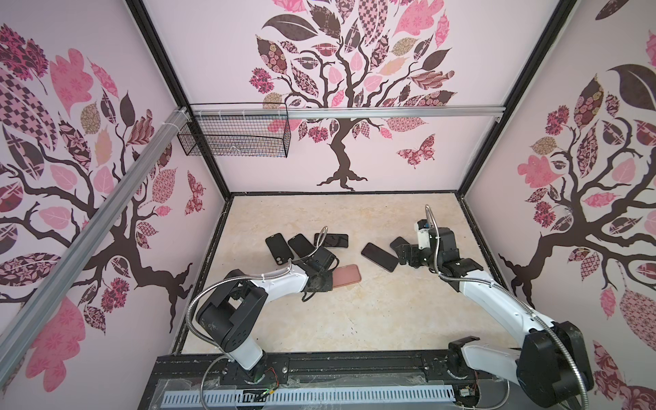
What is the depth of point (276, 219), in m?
1.15
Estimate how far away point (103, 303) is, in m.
0.60
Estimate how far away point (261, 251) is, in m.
1.02
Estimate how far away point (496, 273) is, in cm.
101.3
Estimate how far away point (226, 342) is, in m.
0.45
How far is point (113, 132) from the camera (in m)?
0.63
